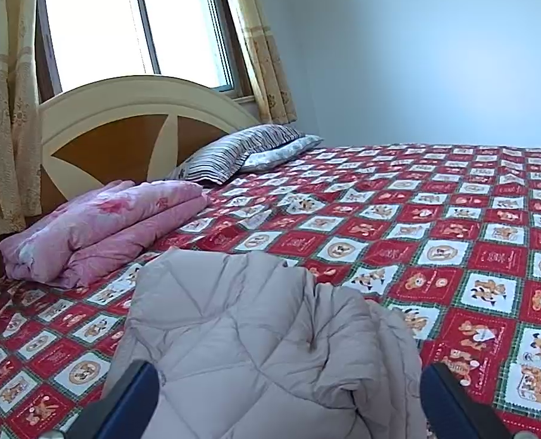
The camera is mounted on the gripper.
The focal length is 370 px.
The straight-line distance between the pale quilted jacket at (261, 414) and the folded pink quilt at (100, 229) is 74.5 cm.
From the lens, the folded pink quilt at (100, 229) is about 82.2 cm away.
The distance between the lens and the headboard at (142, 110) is 146.1 cm.
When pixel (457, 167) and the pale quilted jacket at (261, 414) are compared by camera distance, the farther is pixel (457, 167).
